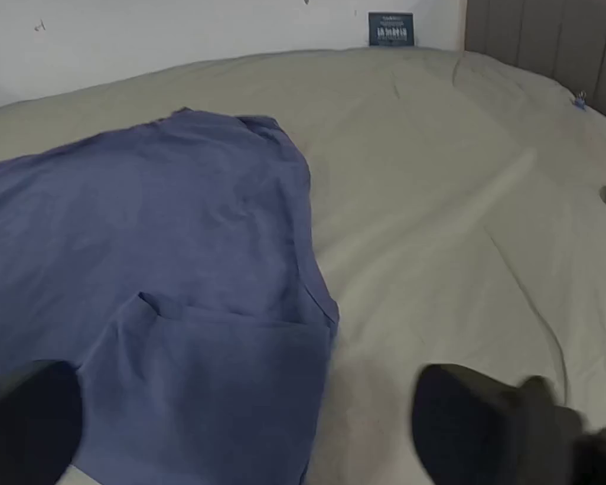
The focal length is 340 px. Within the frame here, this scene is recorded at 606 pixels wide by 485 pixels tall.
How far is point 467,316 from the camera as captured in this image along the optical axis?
0.262 m

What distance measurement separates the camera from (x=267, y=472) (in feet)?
0.574

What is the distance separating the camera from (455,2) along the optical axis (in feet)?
3.159

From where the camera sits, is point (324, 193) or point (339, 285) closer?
point (339, 285)

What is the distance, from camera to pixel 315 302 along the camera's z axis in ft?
0.901

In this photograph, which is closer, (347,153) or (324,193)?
(324,193)

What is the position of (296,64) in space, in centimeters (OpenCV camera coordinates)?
(-0.7, -47.9, 82.3)

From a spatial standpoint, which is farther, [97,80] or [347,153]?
[97,80]

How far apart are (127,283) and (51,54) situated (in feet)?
3.865

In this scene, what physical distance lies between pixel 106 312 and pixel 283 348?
0.529ft

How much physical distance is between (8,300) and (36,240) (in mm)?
98

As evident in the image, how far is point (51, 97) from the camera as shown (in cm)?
84.1

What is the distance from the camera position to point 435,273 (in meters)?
0.296

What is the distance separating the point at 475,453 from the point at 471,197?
0.363 m

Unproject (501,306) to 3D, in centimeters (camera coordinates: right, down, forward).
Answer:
(17.7, 5.9, 26.7)

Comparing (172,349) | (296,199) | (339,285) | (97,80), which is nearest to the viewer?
(172,349)

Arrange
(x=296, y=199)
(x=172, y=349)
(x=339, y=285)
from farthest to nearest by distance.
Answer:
(x=296, y=199), (x=339, y=285), (x=172, y=349)

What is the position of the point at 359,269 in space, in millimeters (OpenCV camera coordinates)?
(51, 25, 302)

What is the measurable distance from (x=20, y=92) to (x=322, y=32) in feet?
3.935

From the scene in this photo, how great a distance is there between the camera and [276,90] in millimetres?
650

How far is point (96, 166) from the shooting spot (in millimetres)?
433

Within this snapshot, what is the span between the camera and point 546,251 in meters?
0.308

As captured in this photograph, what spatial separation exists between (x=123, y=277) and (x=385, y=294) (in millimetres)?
241
